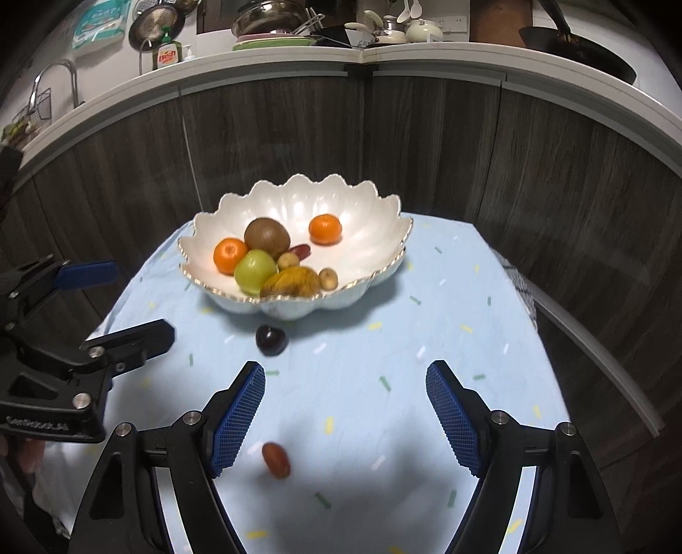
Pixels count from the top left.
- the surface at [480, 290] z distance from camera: 29.7 cm.
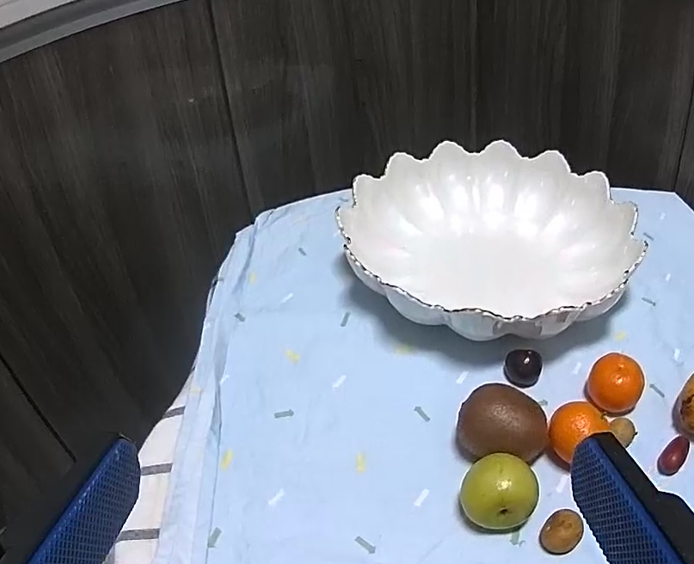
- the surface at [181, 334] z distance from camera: 73.5 cm.
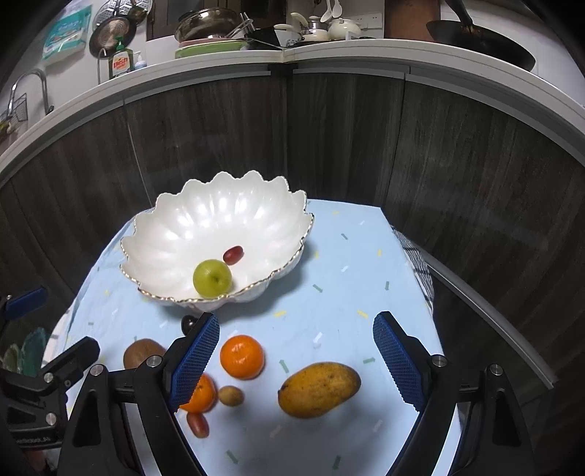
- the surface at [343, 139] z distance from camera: 45.8 cm.
